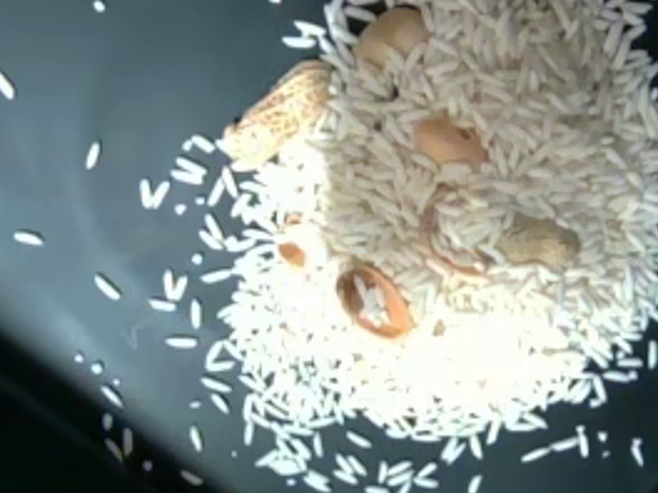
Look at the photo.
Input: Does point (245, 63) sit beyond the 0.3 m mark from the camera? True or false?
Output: false
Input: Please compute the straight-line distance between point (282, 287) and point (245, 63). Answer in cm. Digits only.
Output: 4.9
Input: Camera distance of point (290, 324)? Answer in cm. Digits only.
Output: 18.6
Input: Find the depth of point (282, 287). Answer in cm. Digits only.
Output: 18.3
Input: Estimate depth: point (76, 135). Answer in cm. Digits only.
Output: 17.9
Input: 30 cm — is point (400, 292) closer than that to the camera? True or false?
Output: true
